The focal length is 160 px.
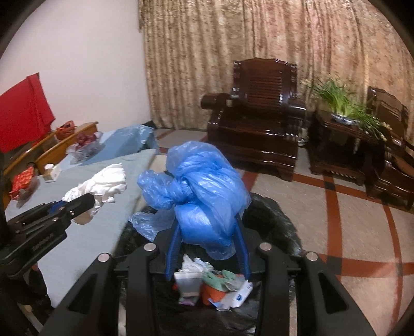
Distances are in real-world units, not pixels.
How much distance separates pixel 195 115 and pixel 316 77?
5.684ft

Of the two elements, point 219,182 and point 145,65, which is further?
point 145,65

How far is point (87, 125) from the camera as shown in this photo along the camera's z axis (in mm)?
1298

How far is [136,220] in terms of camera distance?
0.149 meters

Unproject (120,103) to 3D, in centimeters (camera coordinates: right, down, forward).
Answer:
(-129.0, -108.4, 193.2)

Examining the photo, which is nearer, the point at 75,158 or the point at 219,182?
the point at 219,182

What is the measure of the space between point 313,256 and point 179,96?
246.8 cm

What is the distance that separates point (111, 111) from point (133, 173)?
2.009m

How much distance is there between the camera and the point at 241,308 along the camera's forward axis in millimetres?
275

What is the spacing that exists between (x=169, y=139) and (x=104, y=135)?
1.139 m

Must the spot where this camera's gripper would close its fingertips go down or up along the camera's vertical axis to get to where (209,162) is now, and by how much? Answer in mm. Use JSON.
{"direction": "up", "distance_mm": 48}

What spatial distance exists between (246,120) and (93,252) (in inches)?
58.11

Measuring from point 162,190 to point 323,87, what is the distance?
1.649 m

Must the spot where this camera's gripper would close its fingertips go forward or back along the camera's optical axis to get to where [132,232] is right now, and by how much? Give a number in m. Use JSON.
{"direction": "forward", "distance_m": 0.157}

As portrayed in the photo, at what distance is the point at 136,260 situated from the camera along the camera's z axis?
0.064 m

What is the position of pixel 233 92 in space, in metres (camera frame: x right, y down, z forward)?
(0.286, -0.915, 1.547)

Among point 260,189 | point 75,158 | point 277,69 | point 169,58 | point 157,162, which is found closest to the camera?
point 157,162

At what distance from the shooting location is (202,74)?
6.032ft

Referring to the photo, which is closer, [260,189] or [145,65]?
[260,189]

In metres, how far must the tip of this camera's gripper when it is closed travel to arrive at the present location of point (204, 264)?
0.382

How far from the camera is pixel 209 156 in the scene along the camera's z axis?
129mm

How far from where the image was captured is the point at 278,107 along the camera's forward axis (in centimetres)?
140.7

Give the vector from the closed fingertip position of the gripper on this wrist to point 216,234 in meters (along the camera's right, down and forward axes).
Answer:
(0.005, 0.003, -0.026)

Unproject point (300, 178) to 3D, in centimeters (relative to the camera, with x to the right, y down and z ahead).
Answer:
(78.1, 1.6, 118.3)

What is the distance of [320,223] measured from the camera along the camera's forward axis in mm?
791

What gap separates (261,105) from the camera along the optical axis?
4.882 feet

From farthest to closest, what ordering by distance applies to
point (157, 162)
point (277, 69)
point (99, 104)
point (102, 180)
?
point (99, 104), point (277, 69), point (157, 162), point (102, 180)
